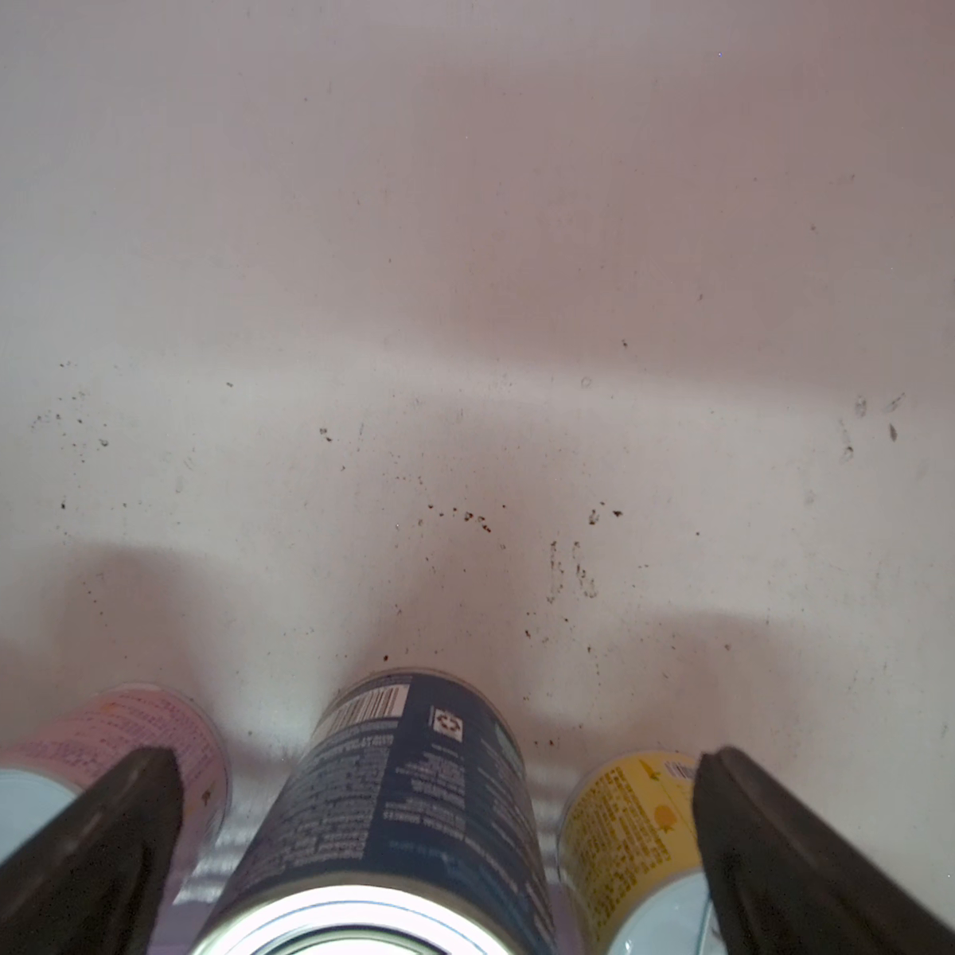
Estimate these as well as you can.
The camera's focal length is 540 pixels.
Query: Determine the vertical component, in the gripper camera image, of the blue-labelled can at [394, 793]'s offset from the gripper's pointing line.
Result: 3.3 cm down
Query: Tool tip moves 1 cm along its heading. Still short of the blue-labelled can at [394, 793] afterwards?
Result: Yes
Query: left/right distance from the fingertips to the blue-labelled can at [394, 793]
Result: 1.3 cm to the left
